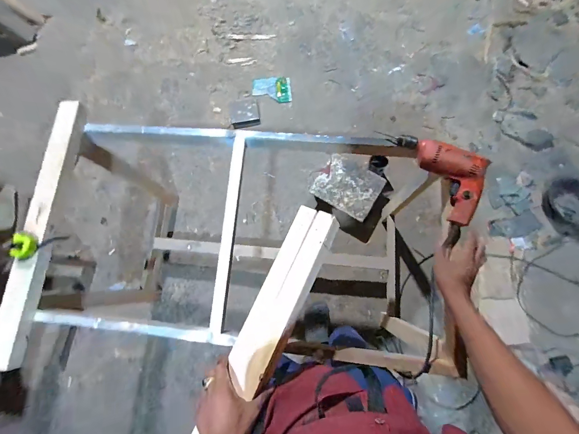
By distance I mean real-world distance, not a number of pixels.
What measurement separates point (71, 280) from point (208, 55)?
5.176 ft

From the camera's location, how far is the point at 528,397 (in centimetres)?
37.4

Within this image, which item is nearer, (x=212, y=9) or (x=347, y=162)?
(x=347, y=162)

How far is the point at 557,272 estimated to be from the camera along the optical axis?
131.2 cm

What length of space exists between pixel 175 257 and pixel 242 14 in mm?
1733

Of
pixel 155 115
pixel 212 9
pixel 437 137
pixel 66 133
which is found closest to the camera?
pixel 66 133

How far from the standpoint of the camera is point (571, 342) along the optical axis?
4.165ft

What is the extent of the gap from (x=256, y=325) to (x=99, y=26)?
2.453 metres

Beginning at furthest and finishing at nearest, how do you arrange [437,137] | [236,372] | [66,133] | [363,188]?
[437,137], [363,188], [66,133], [236,372]

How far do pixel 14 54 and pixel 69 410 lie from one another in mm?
2270

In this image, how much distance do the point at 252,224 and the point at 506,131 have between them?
1.575 m

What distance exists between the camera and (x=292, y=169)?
1.580m

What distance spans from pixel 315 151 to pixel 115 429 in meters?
1.775

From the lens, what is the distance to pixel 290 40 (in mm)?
1842

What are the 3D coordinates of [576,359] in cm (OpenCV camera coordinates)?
(129.1, 64.3, 125.6)

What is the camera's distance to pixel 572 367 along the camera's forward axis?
1.261 m

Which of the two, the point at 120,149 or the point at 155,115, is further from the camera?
the point at 155,115

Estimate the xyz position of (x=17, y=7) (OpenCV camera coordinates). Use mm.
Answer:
(-1810, -1391, 1858)

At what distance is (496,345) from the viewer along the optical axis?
436mm

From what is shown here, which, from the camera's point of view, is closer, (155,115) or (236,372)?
(236,372)

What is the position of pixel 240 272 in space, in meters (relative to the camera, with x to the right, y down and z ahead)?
(-0.266, 0.302, 1.513)

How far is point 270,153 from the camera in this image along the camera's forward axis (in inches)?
60.70

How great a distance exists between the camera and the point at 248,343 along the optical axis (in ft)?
1.689
